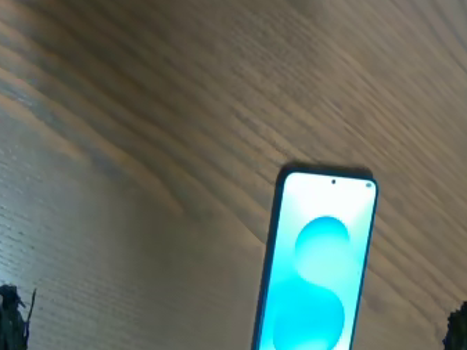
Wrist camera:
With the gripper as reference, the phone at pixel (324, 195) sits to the right.
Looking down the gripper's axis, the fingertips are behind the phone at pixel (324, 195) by 7.2 in.
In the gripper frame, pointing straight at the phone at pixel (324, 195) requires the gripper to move down.
